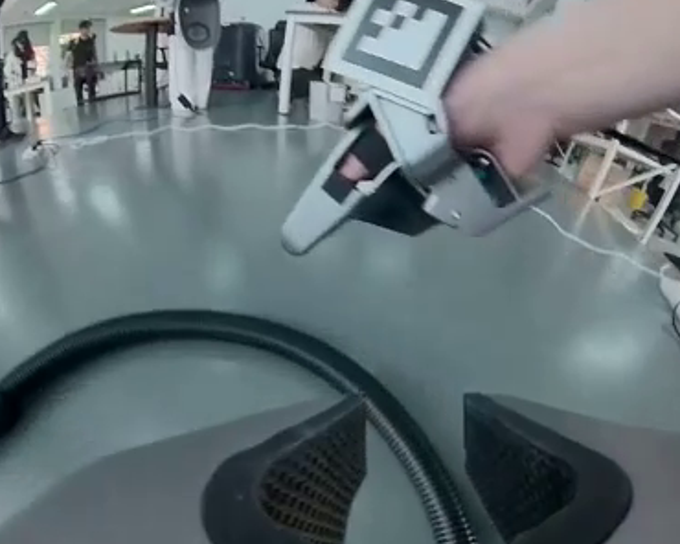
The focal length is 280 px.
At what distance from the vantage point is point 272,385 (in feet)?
1.080

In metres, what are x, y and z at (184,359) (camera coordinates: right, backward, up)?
(-0.203, -0.350, -0.111)

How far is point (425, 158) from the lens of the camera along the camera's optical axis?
0.148m

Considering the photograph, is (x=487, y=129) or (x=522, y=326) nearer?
(x=487, y=129)

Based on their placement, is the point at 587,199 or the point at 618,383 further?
the point at 587,199

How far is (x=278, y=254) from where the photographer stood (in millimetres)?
542

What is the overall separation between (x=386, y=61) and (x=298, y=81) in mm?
2603

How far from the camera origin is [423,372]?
0.343 metres

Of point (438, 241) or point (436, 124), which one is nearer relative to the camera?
point (436, 124)

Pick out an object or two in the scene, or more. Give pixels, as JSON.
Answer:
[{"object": "hose", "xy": [429, 493]}]

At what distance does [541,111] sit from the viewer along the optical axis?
0.119 meters

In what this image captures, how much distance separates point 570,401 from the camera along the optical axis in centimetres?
28.4

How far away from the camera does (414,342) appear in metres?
0.382

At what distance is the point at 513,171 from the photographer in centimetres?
15.4

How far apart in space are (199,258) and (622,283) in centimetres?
100.7

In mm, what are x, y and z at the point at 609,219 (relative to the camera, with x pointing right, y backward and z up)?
(1269, -918, 254)

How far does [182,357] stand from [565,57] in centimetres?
47.1

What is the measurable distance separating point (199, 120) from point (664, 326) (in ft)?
7.705
